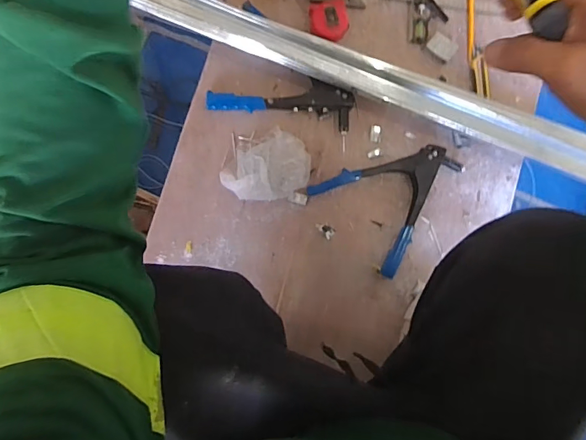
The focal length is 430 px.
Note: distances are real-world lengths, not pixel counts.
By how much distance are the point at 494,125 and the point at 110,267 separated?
687mm

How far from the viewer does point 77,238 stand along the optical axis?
0.915 ft

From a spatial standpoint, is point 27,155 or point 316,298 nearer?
point 27,155

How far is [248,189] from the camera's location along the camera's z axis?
66.0 cm

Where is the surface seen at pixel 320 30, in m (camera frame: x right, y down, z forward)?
(0.046, -0.319, 0.731)

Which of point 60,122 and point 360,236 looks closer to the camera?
point 60,122

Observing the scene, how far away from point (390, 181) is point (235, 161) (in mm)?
271

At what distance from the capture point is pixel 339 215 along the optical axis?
2.458 ft

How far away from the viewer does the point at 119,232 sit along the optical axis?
0.972 feet

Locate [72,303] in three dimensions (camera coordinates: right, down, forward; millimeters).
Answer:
(-124, 47, 245)

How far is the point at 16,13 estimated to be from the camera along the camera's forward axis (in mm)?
203

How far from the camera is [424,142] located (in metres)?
0.767

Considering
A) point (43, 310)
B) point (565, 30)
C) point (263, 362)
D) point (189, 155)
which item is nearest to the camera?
point (43, 310)

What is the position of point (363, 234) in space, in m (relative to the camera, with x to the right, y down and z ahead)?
(0.123, 0.025, 0.753)

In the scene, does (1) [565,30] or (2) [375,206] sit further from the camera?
(2) [375,206]

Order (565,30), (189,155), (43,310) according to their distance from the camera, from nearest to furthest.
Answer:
(43,310) → (565,30) → (189,155)

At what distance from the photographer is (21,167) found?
9.33 inches

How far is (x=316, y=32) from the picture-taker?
0.735 metres

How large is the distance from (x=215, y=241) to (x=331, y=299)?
0.720ft

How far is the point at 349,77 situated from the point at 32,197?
581 millimetres

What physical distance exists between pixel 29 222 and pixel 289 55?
0.538m

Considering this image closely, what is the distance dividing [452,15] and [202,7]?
17.48 inches

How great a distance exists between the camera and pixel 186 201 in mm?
706
